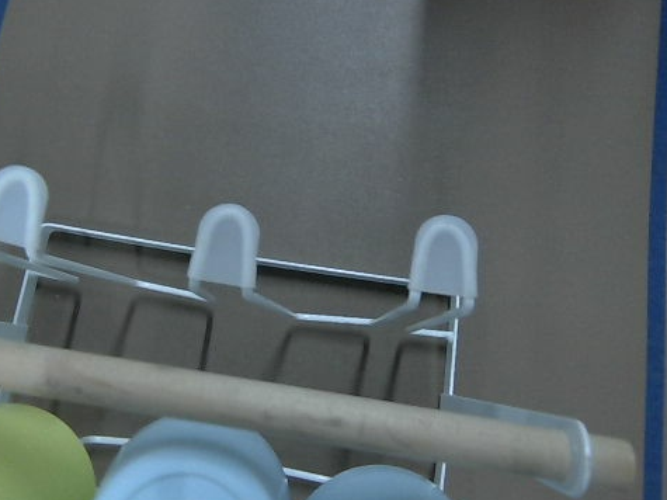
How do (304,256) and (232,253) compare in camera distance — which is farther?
(304,256)

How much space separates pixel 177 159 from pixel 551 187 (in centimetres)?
21.4

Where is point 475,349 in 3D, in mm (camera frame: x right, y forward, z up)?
(76, 357, -53)

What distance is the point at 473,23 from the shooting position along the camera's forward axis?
39.3cm

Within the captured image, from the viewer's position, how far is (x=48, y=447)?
0.232m

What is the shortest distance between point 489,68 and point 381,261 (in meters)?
0.135

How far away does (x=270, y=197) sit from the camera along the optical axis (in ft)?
1.196

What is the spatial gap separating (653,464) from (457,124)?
0.688 feet

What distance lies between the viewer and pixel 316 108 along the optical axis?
0.376 metres

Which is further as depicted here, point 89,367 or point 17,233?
point 17,233

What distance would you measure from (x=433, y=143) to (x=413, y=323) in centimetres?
10.4

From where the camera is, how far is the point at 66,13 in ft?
1.238

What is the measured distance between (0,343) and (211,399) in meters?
0.061

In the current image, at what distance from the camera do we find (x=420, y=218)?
1.209ft

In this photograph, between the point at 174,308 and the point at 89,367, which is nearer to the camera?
the point at 89,367

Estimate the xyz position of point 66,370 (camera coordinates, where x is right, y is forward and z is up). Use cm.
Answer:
(-7.1, 17.1, -3.2)

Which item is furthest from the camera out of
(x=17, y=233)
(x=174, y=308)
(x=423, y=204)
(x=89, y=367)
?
(x=423, y=204)

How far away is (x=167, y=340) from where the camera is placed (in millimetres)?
343

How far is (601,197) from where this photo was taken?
1.239 ft

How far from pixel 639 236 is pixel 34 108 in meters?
0.353

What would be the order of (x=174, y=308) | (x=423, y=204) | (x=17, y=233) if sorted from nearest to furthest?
(x=17, y=233) → (x=174, y=308) → (x=423, y=204)

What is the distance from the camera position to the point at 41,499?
0.213m

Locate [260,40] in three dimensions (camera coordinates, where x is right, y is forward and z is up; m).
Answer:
(-0.044, 0.382, 0.126)
